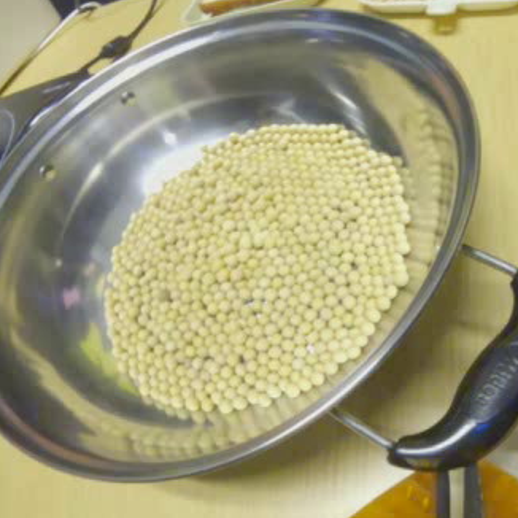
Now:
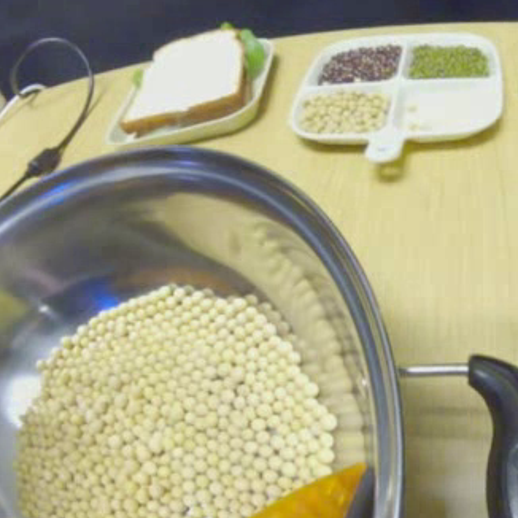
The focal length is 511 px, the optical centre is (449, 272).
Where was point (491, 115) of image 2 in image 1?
out of view
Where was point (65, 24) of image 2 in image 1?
out of view
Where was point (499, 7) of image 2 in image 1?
out of view
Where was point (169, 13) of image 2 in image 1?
out of view
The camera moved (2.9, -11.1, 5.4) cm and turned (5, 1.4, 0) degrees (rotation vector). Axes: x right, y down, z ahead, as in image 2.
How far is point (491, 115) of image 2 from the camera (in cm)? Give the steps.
In image 1: out of view, so can't triangulate
Depth ≈ 35.2 cm
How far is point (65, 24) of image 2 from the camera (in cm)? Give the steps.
In image 1: out of view, so can't triangulate
Depth ≈ 48.3 cm
